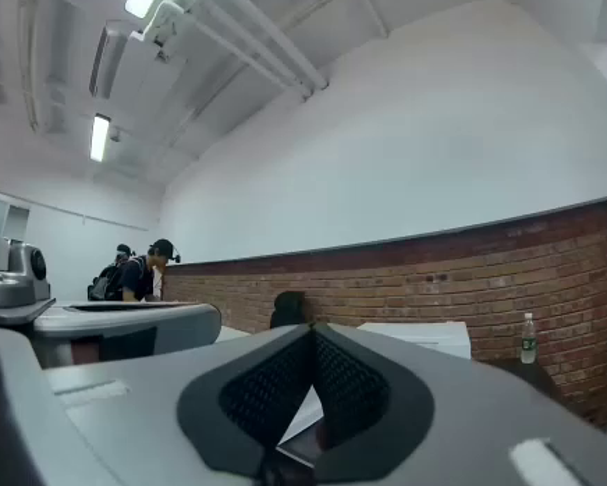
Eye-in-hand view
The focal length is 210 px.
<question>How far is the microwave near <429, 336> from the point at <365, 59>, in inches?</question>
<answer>~74.6 inches</answer>
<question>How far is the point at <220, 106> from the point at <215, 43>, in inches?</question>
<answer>~30.7 inches</answer>
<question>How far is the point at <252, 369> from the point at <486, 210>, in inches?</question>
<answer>~43.7 inches</answer>
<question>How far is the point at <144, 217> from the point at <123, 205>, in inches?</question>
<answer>~19.5 inches</answer>
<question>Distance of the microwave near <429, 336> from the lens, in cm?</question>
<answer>~63.1 centimeters</answer>
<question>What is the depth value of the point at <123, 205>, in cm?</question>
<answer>~346.0 centimeters</answer>
